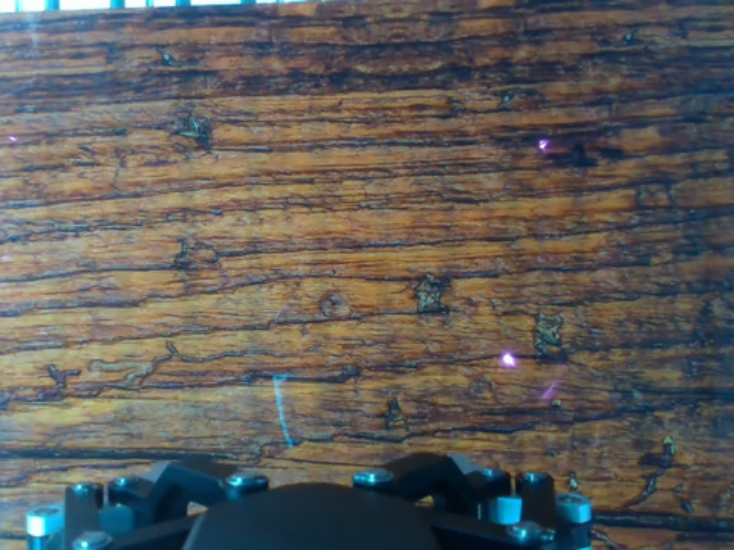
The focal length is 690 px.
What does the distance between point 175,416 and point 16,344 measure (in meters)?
0.11

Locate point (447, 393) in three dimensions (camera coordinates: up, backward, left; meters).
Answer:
(-0.073, -0.431, -0.049)

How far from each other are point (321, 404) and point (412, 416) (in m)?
0.06

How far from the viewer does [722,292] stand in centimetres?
44.3

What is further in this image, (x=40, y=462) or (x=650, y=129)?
(x=650, y=129)

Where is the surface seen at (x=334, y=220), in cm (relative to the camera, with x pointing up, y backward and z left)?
(3.3, -42.4, 2.0)

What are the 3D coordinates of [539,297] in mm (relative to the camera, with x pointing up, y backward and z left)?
(-14, -434, -106)

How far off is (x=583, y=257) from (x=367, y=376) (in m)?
0.15

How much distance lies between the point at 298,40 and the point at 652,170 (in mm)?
232

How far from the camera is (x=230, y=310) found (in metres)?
0.42

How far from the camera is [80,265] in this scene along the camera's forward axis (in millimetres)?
413

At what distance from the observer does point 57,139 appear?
1.348 feet

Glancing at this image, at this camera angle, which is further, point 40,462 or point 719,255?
point 719,255

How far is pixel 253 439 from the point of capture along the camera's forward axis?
1.384 ft

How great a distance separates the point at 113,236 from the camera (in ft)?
1.36

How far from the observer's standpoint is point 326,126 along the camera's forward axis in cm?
42.3

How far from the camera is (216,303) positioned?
41.9 cm

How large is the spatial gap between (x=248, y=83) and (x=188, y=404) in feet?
0.66

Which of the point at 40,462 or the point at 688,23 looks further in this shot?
the point at 688,23

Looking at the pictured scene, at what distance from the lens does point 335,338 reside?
425 millimetres
